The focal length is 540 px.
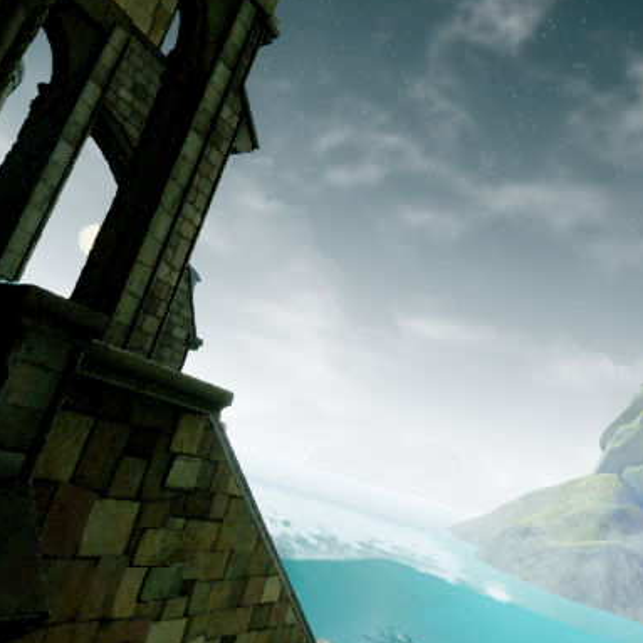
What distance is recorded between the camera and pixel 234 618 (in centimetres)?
790

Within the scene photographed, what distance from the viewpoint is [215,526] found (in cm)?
738

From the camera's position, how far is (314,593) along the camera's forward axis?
4654 cm

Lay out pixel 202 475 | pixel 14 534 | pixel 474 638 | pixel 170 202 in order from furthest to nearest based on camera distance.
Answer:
pixel 474 638
pixel 170 202
pixel 202 475
pixel 14 534

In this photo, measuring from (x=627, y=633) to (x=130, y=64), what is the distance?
43.0 m

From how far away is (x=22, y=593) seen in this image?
3889 mm

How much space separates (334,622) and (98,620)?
43.4 meters

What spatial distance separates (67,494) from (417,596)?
46.9 meters

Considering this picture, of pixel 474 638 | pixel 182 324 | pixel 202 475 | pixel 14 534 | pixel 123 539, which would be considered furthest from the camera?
pixel 474 638

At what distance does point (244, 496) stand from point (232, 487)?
314mm

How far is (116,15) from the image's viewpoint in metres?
11.9

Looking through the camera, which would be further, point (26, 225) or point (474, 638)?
point (474, 638)

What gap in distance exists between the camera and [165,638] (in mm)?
6850

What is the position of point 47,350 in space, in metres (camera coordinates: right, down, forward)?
(-2.25, 0.23, 4.55)

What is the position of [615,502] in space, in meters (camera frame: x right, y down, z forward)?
(33.28, 20.43, 60.22)

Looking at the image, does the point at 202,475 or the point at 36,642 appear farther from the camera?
the point at 202,475

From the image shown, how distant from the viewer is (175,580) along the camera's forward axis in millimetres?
6809

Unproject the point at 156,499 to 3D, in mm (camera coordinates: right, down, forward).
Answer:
(-1914, 2075, 6483)

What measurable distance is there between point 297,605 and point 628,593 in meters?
39.5

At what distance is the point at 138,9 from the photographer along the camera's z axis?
1239 centimetres

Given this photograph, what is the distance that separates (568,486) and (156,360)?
6938 centimetres

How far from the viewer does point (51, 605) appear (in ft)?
18.2

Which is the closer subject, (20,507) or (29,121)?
(20,507)
